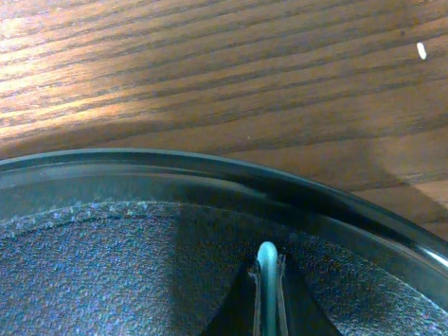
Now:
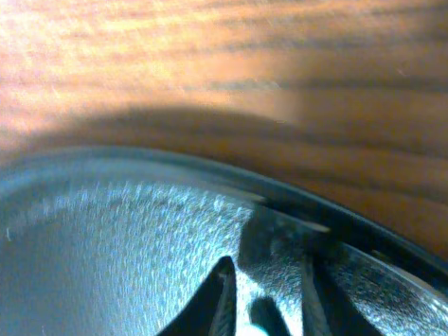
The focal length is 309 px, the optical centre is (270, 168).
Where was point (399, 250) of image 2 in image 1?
moved
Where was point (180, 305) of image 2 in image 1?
out of view
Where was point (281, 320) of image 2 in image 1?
out of view
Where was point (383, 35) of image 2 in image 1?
[231, 113]
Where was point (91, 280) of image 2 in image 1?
out of view
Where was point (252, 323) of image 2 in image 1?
out of view
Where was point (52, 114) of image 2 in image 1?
out of view
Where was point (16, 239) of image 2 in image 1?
out of view
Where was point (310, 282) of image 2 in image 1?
on the gripper
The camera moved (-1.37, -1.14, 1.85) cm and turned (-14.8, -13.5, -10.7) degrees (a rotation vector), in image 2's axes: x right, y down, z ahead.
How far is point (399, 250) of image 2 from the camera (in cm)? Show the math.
In image 1: it moved, so can't triangulate
Depth by eye ≈ 8.7 cm
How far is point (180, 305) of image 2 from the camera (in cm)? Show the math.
In image 1: out of view, so can't triangulate
Depth by eye ≈ 11.5 cm
